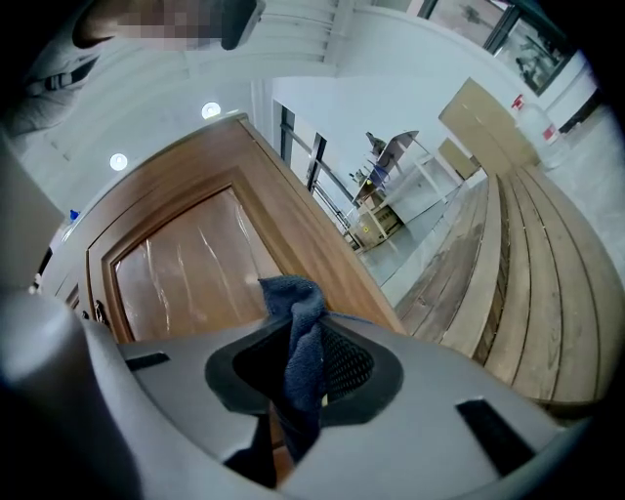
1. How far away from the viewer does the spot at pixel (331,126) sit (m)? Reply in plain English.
The spot at pixel (331,126) appears at a camera distance of 2.28 meters.
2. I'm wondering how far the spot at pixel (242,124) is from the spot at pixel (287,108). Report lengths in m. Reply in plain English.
The 3D distance between the spot at pixel (287,108) and the spot at pixel (242,124) comes to 4.73 meters.
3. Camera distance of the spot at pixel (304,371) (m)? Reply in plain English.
The camera sees the spot at pixel (304,371) at a depth of 0.08 meters.
